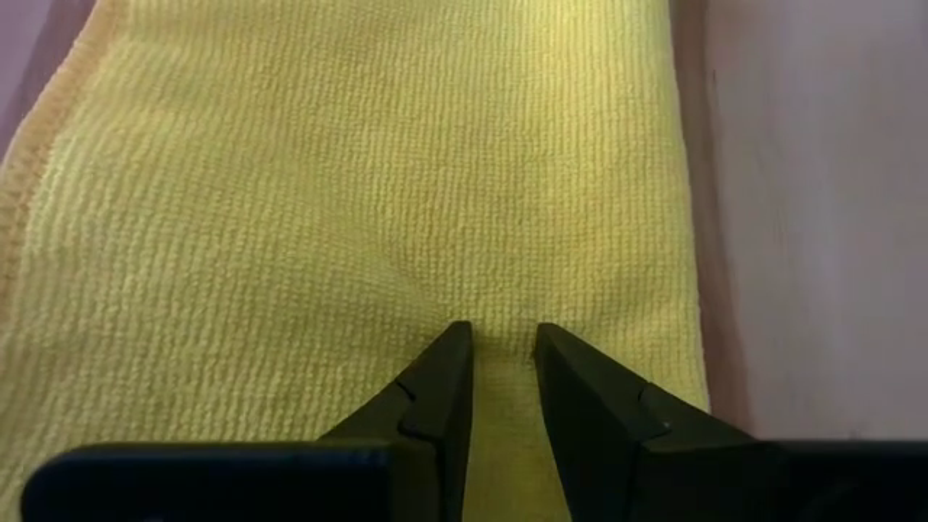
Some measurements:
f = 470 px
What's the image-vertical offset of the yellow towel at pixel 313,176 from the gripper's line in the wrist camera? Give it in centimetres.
up: 3.8 cm
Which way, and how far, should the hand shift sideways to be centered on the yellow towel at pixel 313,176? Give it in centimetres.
left: 4.5 cm
